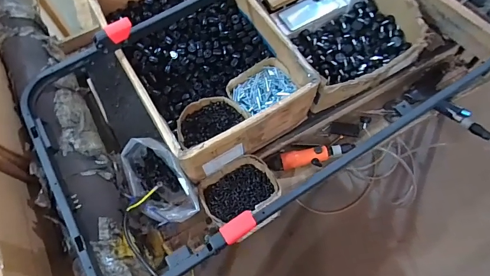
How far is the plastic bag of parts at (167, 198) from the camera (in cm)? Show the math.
Endpoints: (130, 139), (182, 222)
True span ≈ 22.0 cm
Span in pixels = sqrt((182 - 130)^2 + (222 - 139)^2) = 98 px
Focal length ≈ 350 px
Distance = focal length * true span / span in pixels = 350 * 22.0 / 98 = 78.6 cm
